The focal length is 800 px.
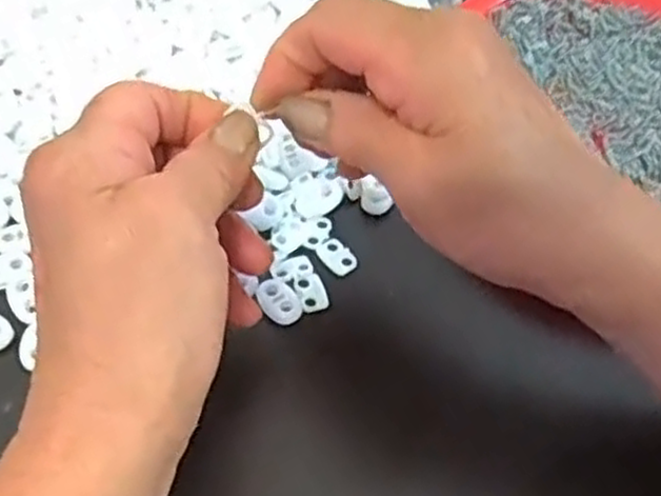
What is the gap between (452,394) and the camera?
0.389 m

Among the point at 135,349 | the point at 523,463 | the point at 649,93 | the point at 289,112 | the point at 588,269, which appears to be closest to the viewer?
the point at 135,349

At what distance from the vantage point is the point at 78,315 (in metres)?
0.214

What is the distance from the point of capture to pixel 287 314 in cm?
33.6

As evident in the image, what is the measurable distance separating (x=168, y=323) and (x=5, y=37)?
23.1 cm

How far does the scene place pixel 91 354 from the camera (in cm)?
21.1

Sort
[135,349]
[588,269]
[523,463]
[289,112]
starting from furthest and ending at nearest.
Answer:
[523,463] > [289,112] > [588,269] > [135,349]

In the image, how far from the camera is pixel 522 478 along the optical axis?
0.370 meters

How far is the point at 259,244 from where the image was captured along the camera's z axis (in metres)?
0.291

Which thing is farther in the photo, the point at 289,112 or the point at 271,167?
the point at 271,167

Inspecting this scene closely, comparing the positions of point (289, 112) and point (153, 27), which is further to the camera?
point (153, 27)

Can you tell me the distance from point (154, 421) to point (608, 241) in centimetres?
14.2

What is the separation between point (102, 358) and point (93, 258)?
27 millimetres

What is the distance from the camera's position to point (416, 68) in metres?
0.228

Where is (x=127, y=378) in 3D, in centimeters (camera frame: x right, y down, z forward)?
(-5.4, 3.5, 21.3)

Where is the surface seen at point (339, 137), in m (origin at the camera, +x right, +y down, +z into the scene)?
(0.003, -0.037, 0.266)

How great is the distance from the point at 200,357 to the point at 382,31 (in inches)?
4.26

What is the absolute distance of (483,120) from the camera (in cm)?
22.6

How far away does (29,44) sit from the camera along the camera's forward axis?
38.1cm

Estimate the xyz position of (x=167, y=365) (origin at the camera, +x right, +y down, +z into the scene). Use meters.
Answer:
(-0.044, 0.032, 0.218)

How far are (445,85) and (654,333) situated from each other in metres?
0.102

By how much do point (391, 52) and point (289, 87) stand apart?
5.0cm
